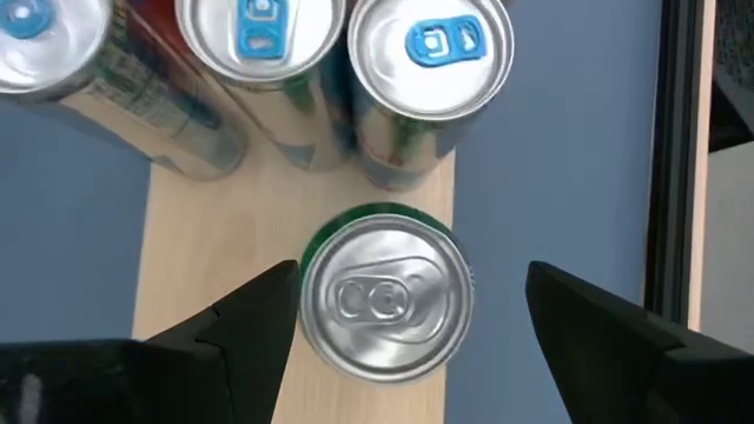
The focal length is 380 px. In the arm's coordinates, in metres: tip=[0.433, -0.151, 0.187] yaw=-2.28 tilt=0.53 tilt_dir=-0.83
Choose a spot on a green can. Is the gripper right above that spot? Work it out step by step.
Green can: at (385, 305)
Going straight down, the gripper lands at: (411, 278)
Error right in the image ≈ -0.008 m
Error up in the image ≈ -0.009 m
Image right, in the arm's axes = (cos(yaw), sin(yaw)) = (cos(-2.28), sin(-2.28)) = (-0.651, -0.759)
Image up, in the arm's axes = (-sin(yaw), cos(yaw)) = (0.759, -0.651)
Move = error right * image right + error up * image up = -0.008 * (-0.651, -0.759) + (-0.009) * (0.759, -0.651) = (-0.002, 0.012) m
New position = tip + move = (0.433, -0.151) + (-0.002, 0.012) = (0.431, -0.139) m
Distance to move = sqrt((-0.002)^2 + 0.012^2) = 0.012 m
Lined up (within 0.02 m)? 0.012 < 0.02, so yes
